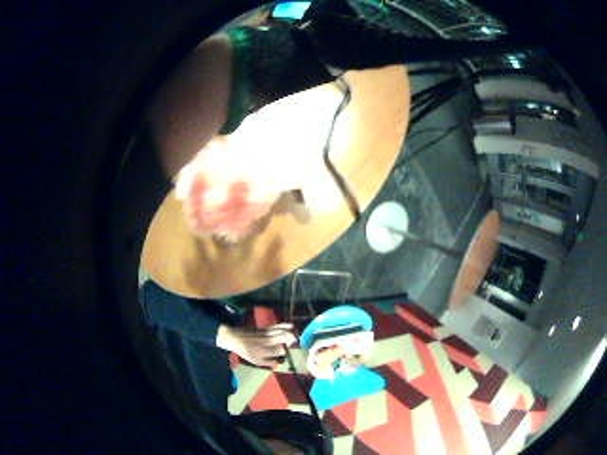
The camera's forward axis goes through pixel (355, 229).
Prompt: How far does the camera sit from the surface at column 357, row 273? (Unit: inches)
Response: Somewhere near 70 in.

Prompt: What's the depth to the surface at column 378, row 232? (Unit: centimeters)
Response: About 174 cm from the camera.

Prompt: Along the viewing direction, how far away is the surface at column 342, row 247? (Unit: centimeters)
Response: The depth is 168 cm.

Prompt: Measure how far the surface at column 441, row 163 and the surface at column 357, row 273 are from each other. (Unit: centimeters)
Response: About 193 cm.

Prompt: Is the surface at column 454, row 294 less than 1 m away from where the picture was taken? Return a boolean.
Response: True

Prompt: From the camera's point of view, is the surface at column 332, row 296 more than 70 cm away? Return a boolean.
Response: True

